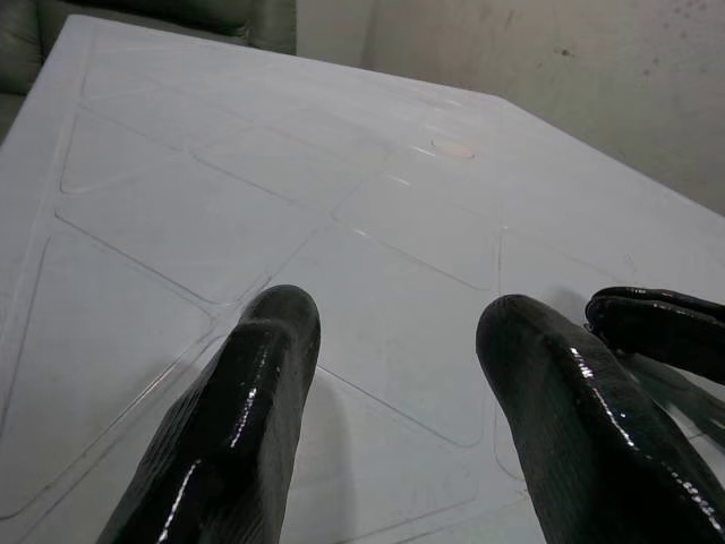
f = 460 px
Prompt: What is the distance between the camera and the spot at pixel (696,300), in mm?
Response: ~224mm

Prompt: Depth to the spot at pixel (69,145), please. Use mm.
Response: ~283mm

Prompt: How far into the scene is the spot at pixel (429,195), counting from the camera, in mm?
Response: ~356mm

Prompt: Let me know how far beyond the spot at pixel (577,290) the spot at pixel (487,161) sits along the viewing direction. Use mm.
Response: ~214mm

Prompt: the spot at pixel (442,162) vs the spot at pixel (616,262), which is further away
Response: The spot at pixel (442,162)

